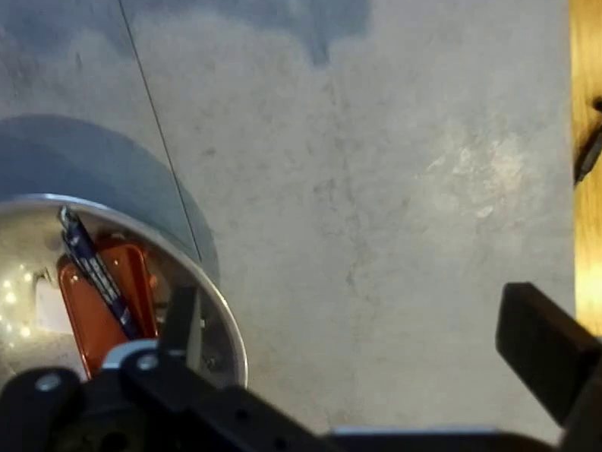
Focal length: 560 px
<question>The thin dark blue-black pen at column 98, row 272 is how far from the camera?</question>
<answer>Roughly 290 mm.</answer>
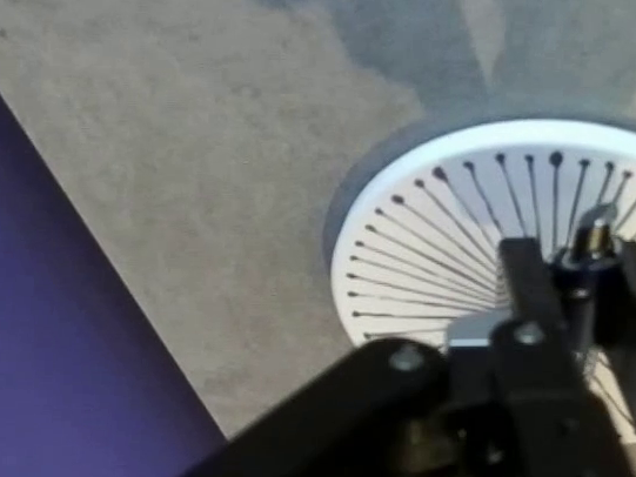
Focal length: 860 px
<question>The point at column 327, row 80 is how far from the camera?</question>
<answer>Roughly 175 mm.</answer>
